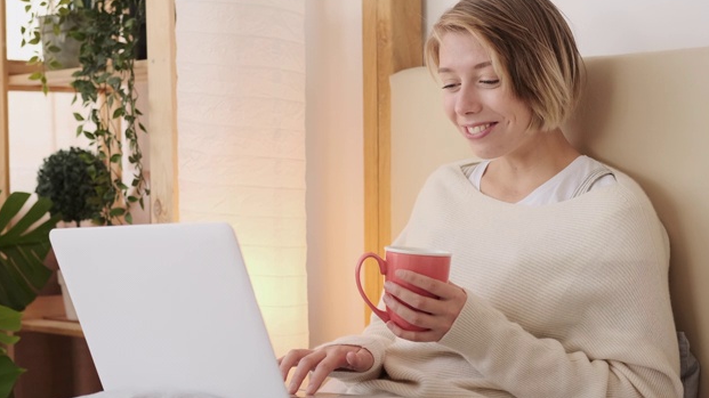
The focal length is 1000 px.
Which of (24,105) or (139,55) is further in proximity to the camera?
(24,105)

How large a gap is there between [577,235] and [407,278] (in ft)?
1.17

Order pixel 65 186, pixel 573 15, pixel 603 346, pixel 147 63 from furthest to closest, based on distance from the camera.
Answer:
pixel 65 186, pixel 147 63, pixel 573 15, pixel 603 346

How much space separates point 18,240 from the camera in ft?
8.20

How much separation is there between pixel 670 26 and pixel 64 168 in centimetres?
158

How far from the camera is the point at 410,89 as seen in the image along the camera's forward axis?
1.93m

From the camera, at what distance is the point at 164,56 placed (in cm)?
212

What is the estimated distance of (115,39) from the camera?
7.72 feet

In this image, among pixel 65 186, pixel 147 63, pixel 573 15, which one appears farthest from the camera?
pixel 65 186

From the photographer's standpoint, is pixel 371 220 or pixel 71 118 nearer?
pixel 371 220

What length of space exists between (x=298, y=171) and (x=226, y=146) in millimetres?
156

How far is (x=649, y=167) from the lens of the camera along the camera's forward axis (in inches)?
61.5

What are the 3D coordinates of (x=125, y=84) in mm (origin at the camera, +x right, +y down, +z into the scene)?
(-584, -290, 2552)

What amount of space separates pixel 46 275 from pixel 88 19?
0.65m

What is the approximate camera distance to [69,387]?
2.80m

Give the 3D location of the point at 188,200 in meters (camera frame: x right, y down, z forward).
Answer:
(-0.32, 0.00, 1.95)

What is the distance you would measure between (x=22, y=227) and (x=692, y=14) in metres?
1.65

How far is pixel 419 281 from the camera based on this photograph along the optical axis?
4.10ft

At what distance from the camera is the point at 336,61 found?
2218mm

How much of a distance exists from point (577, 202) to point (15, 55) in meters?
1.90

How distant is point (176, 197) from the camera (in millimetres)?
2092

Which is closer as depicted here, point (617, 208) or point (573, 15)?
point (617, 208)

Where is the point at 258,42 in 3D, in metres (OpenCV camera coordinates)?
(-0.18, -0.30, 1.93)
